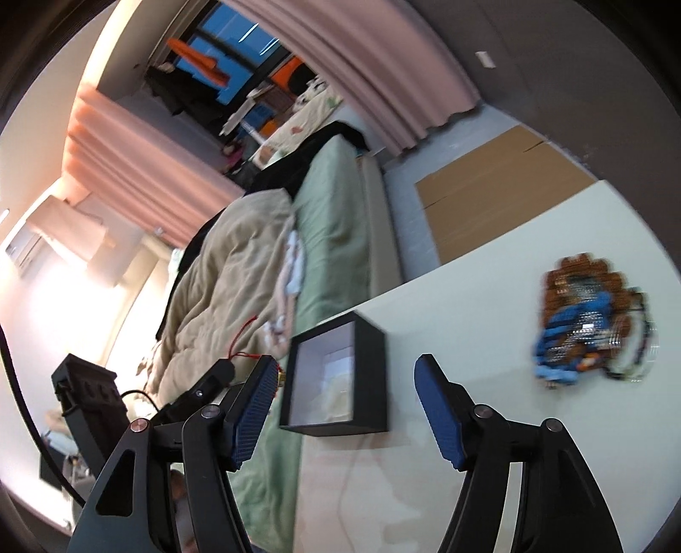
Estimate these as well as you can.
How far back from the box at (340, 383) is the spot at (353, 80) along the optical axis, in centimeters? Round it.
76 centimetres
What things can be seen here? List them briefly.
White table, black box, beaded jewellery, bed, pink curtains, cardboard, gripper
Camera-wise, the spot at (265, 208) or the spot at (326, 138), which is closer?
The spot at (265, 208)
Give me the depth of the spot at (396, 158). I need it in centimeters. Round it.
152 centimetres
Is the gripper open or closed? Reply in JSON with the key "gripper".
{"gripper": "open"}
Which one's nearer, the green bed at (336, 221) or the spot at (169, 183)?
The green bed at (336, 221)
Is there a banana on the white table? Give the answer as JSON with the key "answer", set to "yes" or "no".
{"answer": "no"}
